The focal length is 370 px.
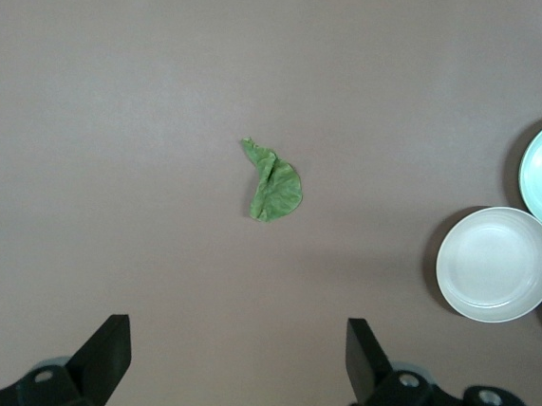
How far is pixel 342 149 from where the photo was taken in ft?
2.040

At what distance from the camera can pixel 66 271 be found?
654mm

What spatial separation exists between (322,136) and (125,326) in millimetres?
521

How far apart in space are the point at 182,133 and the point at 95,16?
241 millimetres

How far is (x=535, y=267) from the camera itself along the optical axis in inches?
24.81

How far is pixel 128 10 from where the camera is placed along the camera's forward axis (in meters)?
0.597

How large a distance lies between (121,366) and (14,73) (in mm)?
668

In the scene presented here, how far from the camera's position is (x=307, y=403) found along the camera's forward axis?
680 mm

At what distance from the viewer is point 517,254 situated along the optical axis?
2.081ft

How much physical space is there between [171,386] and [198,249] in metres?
0.269

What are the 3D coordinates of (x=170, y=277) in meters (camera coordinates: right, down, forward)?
(-0.180, 0.133, 0.653)

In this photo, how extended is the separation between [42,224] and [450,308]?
73.9 centimetres

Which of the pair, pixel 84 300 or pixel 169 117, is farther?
pixel 84 300

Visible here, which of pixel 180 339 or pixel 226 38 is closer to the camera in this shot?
pixel 226 38

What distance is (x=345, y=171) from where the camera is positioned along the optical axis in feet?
2.055

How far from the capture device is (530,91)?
0.607 meters

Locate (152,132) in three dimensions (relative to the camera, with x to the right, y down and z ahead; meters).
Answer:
(-0.203, -0.121, 0.621)

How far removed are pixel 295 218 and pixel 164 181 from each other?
0.235 metres

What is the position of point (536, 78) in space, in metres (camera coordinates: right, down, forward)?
(0.434, -0.204, 0.604)

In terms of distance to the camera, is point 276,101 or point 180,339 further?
point 180,339

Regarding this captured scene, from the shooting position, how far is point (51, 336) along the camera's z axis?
0.670 meters
